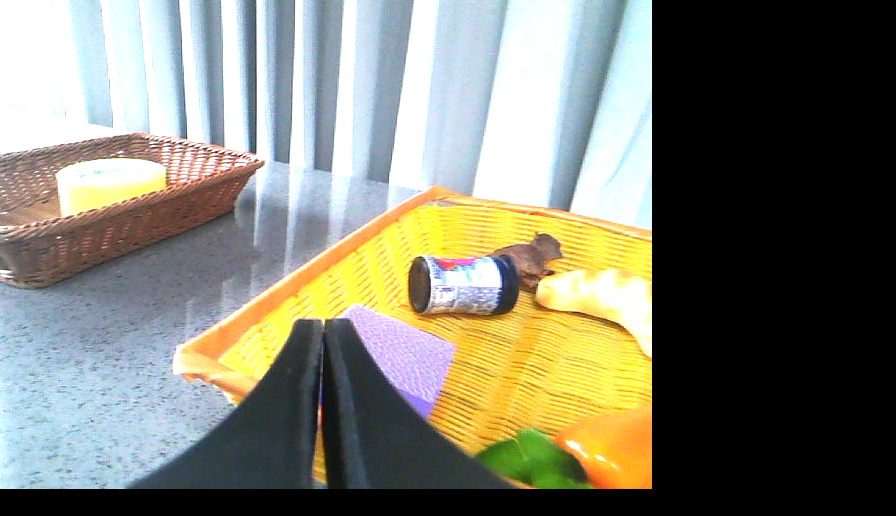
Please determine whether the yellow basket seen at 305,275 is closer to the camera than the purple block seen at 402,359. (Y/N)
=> N
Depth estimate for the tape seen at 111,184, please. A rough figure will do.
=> 0.54 m
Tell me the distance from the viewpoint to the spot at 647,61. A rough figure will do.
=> 0.60 m
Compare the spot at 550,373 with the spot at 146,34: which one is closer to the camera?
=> The spot at 550,373
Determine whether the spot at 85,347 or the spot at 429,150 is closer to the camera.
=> The spot at 85,347
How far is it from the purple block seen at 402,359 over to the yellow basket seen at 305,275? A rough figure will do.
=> 0.10 m
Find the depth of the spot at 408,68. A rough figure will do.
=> 0.75 m
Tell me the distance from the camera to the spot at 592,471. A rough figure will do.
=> 0.23 m
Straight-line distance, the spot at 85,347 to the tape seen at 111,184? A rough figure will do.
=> 0.22 m
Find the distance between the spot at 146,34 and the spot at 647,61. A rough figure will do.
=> 0.77 m
